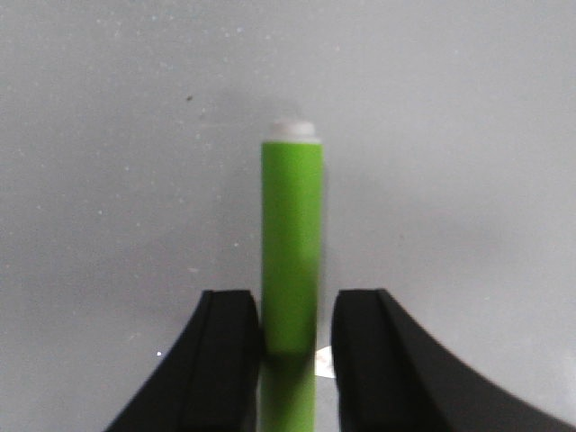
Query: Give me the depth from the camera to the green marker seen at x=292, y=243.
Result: 0.102 metres
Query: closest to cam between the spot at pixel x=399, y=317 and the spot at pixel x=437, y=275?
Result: the spot at pixel x=399, y=317
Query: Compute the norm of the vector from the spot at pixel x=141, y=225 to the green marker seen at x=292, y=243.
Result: 0.045 metres
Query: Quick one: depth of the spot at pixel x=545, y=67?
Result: 0.121 metres
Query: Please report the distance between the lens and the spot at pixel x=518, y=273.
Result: 0.127 metres
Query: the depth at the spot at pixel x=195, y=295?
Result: 0.124 metres
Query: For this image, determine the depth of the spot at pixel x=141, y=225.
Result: 0.121 metres
